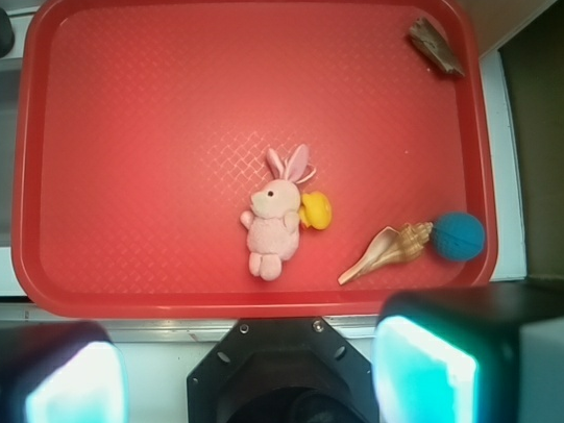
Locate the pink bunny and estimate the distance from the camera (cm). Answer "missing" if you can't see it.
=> <277, 219>, 30.1 centimetres
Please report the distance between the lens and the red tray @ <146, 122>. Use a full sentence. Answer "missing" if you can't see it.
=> The red tray @ <146, 122> appears at a camera distance of 31.9 centimetres.
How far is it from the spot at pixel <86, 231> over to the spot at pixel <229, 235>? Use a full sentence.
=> The segment joining the spot at pixel <86, 231> and the spot at pixel <229, 235> has a length of 13.4 centimetres.
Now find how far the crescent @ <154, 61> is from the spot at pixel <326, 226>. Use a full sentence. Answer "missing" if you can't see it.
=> missing
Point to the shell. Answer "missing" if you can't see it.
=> <389, 249>
